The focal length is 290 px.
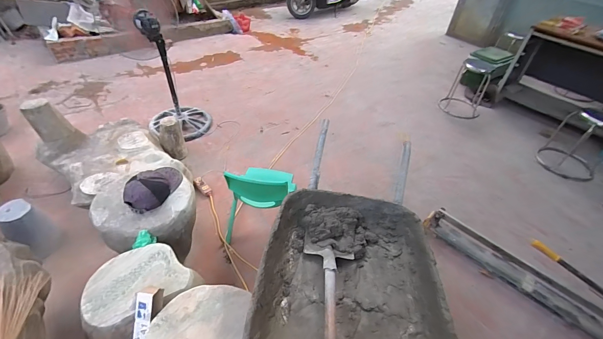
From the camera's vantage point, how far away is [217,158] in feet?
7.160

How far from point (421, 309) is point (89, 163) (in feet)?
6.095

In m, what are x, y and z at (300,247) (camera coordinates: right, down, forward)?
(-0.003, 0.302, 1.134)

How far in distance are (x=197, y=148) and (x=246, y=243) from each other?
2.996ft

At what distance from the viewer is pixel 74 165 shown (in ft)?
5.567

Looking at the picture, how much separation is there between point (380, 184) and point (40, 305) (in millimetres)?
1568

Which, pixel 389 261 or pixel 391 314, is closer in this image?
pixel 391 314

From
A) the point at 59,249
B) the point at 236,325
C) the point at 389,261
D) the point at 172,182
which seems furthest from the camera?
the point at 59,249

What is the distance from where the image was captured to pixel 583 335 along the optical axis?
56.59 inches

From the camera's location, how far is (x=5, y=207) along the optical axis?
1343mm

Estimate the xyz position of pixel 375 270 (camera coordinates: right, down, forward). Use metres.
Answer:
(0.278, 0.379, 1.101)

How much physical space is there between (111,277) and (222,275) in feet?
1.653

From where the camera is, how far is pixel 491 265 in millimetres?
1636

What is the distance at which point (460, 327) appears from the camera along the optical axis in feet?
4.932

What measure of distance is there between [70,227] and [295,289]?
139.3 centimetres

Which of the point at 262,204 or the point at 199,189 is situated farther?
the point at 199,189

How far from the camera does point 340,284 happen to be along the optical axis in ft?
3.414

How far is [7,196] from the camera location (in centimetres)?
172.1

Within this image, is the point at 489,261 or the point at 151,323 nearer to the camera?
the point at 151,323

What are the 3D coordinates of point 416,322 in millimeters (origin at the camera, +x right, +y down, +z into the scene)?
(354, 472, 905)

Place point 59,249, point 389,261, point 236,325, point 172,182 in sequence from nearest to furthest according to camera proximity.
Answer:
point 236,325, point 389,261, point 172,182, point 59,249

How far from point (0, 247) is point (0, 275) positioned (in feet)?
0.643

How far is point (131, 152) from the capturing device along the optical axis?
5.973 feet
